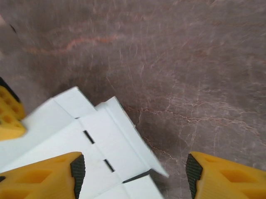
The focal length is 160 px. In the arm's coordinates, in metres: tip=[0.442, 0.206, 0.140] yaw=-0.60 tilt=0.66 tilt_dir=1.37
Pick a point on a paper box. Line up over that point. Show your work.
Paper box: pixel (96, 141)
Going straight down, the gripper lands at: (162, 139)
Offset right in the image ≈ -0.078 m
Offset up in the image ≈ -0.003 m
Image right, in the arm's axes = (cos(yaw), sin(yaw)) = (cos(-0.60), sin(-0.60)) = (0.825, -0.565)
Image up, in the arm's axes = (-sin(yaw), cos(yaw)) = (0.565, 0.825)
Move = offset right × image right + offset up × image up = -0.078 × (0.825, -0.565) + (-0.003) × (0.565, 0.825) = (-0.066, 0.042) m
Goal = tip + move = (0.442, 0.206) + (-0.066, 0.042) = (0.376, 0.248) m
Length of the move = √((-0.066)² + 0.042²) = 0.078 m
Lined up already (within 0.02 m)? 0.078 ≥ 0.02, so no
